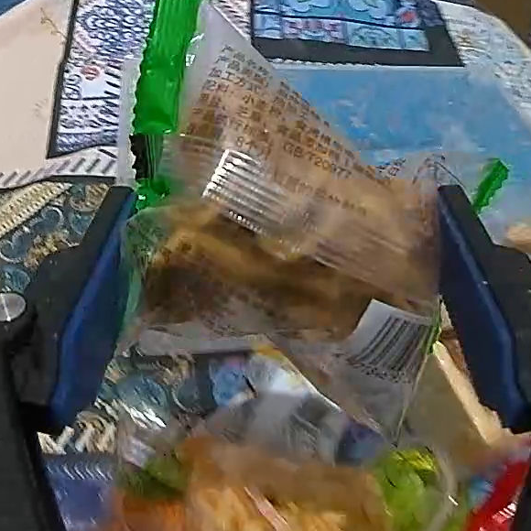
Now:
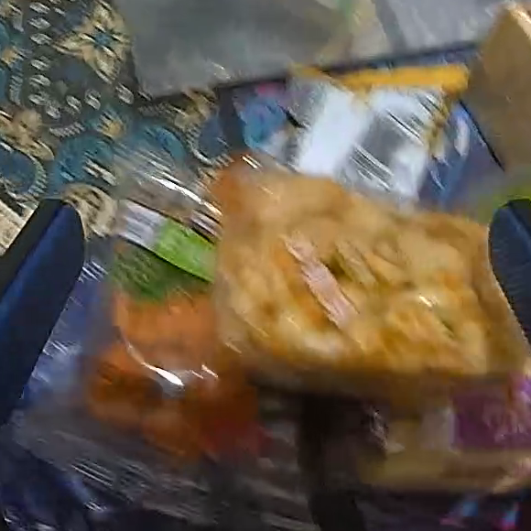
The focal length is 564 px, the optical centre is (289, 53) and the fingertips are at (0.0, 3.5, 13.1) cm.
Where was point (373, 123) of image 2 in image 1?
[307, 399]
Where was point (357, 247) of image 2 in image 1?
[285, 486]
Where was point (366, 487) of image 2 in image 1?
out of view
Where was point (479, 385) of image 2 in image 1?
out of view
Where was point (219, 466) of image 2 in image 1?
out of view
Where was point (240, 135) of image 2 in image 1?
[210, 393]
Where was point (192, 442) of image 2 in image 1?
out of view
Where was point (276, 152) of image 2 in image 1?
[236, 409]
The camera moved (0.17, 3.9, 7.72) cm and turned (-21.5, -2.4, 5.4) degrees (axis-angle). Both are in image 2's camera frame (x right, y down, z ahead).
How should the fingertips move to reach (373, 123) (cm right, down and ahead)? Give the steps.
In image 1: (307, 399)
Lens distortion: too large to triangulate
Depth by eye ≈ 17.7 cm
Right of the camera = (x - centre x) * depth / focal length = (373 - 289) * 17.7 / 564 = 2.6 cm
Down from the camera = (y - centre y) * depth / focal length = (123 - 53) * 17.7 / 564 = 2.2 cm
Offset = (right, down, depth) - fingertips = (2.6, 2.2, 17.7) - (0.0, 3.5, 13.1) = (2.6, -1.3, 4.6) cm
Between the fingers? no
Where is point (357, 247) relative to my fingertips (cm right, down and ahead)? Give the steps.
In image 1: (285, 486)
Lens distortion: too large to triangulate
Depth by eye ≈ 11.5 cm
Right of the camera ≈ 1.5 cm
Down from the camera ≈ 4.2 cm
Offset = (right, down, depth) - fingertips = (1.5, 4.2, 11.5) - (0.0, 3.5, 13.1) = (1.5, 0.7, -1.6) cm
Between the fingers? yes
